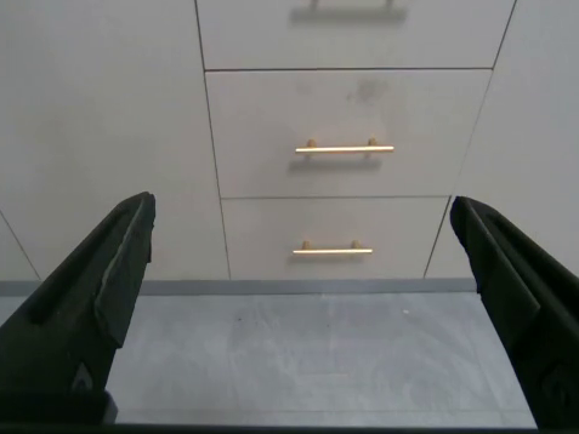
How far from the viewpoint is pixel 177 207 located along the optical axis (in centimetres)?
69.8

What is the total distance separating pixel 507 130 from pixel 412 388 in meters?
0.49

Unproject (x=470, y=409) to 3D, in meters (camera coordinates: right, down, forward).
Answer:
(0.333, 0.356, 0.747)

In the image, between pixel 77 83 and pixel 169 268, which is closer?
pixel 77 83

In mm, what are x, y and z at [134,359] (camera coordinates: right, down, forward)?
(-313, 287, 793)

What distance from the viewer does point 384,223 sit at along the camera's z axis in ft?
2.44

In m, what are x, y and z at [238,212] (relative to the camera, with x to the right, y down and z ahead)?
(-0.091, -0.007, 0.710)

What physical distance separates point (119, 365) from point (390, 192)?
618 millimetres

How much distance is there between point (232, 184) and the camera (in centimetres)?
67.0

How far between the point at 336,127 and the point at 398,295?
1.611ft

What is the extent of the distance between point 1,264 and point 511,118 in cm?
95.8

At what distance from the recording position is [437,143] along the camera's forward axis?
0.64 m

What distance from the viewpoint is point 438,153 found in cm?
65.2

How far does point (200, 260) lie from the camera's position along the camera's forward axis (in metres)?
0.78

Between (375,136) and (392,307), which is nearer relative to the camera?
(375,136)

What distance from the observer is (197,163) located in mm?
643

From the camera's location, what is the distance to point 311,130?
0.61 m

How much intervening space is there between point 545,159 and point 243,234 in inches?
20.97

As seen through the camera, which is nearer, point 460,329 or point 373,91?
point 373,91

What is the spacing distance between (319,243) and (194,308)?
0.33 m

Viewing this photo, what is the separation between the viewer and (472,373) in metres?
0.80
